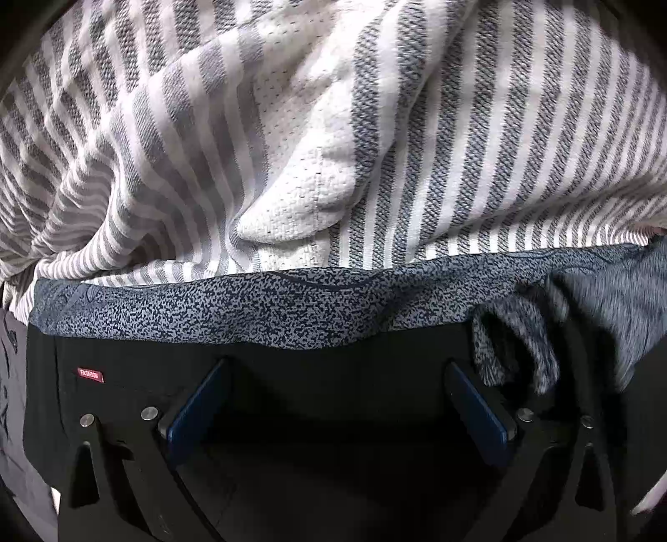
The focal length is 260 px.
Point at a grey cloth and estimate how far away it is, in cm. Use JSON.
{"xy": [255, 307], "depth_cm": 12.2}
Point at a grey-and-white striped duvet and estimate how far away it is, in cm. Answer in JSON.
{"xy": [174, 140], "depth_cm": 9.3}
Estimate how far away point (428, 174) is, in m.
0.108
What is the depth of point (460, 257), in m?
0.121
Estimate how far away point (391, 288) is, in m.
0.120
